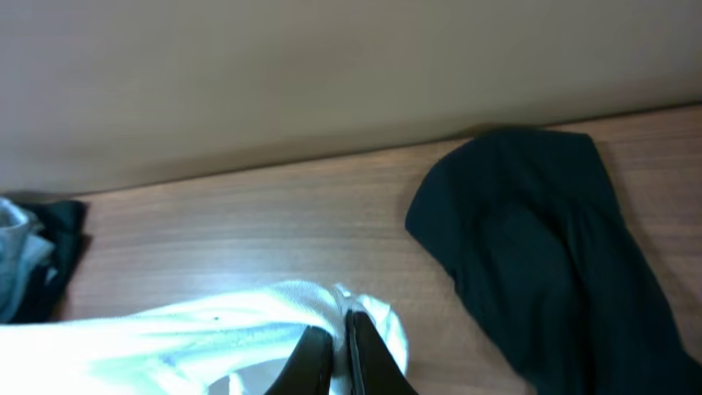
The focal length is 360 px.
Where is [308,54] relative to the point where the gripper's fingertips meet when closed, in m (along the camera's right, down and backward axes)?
(-0.030, -0.146, -0.183)

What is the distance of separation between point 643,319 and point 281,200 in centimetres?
36.1

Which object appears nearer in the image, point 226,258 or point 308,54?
point 308,54

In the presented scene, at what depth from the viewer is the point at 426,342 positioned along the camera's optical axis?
326 millimetres

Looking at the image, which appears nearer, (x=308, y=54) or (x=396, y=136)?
(x=308, y=54)

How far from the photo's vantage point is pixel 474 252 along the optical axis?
1.010 feet

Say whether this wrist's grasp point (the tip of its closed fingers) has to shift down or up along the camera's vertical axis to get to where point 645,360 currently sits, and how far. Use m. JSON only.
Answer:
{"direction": "down", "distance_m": 0.067}

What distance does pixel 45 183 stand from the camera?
0.57m

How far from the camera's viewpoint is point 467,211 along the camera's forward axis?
1.040 feet

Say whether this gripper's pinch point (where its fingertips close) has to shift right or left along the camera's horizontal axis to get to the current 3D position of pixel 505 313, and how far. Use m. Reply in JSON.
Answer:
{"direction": "right", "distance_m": 0.127}

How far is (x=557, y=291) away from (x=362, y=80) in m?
0.23

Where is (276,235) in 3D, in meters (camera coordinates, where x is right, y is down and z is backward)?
(-0.085, 0.047, -0.431)

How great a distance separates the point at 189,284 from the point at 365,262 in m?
0.24

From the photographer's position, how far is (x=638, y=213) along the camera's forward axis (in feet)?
0.98

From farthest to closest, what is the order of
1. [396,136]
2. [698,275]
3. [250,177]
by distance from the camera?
[250,177] > [396,136] > [698,275]

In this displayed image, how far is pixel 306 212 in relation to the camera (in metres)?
0.43

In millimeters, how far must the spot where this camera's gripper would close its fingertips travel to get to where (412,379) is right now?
266

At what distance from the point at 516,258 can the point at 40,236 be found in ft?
2.18

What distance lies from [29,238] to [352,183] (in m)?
0.50

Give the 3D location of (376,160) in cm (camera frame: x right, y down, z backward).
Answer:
(3.4, -4.2, -41.7)

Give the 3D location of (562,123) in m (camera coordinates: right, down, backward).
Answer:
(0.215, -0.073, -0.354)

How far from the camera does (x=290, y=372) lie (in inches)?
2.41

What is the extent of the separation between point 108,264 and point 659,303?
2.096 ft

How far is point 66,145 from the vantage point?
441 mm

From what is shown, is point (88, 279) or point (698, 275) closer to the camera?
point (698, 275)

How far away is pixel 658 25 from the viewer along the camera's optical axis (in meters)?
0.24

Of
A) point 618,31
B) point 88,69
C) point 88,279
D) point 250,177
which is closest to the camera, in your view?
point 618,31
